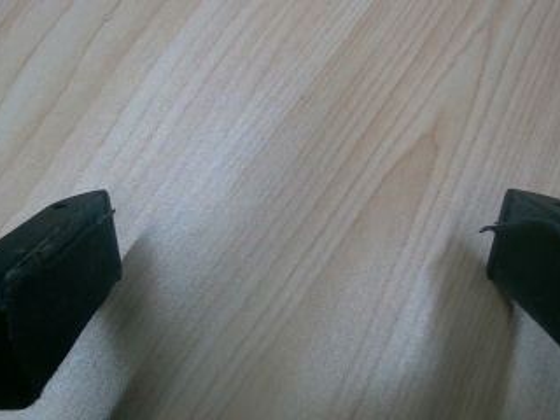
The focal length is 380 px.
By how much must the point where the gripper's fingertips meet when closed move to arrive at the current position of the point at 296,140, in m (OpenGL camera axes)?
(-0.004, 0.022, 0.000)

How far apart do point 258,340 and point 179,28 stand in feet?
0.340

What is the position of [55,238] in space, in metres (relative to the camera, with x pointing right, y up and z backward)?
(-0.038, -0.005, -0.063)

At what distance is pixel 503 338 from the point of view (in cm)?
9.3

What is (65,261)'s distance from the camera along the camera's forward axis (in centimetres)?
6.5

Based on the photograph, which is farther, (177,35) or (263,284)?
(177,35)

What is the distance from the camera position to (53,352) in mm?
61

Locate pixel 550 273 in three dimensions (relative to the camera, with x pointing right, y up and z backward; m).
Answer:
(0.050, -0.012, -0.070)

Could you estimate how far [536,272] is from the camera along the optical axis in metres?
0.074

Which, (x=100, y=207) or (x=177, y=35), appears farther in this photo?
(x=177, y=35)

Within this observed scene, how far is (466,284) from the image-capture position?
97 mm

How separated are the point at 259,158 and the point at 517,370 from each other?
0.084m

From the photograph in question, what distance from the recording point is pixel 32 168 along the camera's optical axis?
10.7 centimetres

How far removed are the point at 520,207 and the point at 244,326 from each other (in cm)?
6.7

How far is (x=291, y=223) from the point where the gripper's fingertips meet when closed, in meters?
0.011

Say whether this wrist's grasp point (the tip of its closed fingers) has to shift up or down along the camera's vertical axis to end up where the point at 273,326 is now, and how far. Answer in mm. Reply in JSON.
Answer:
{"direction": "down", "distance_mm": 26}

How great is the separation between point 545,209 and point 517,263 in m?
0.013

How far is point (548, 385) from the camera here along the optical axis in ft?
0.291

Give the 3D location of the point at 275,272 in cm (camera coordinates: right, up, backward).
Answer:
(-0.1, -1.6, -9.7)

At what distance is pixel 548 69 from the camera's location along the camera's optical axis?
124 millimetres

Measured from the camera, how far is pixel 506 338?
9.3 centimetres

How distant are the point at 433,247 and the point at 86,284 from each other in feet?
0.271

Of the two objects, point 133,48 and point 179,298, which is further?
point 133,48

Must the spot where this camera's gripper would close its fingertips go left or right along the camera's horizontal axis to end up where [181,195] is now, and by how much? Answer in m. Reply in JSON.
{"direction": "left", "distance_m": 0.036}

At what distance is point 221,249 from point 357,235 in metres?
0.036
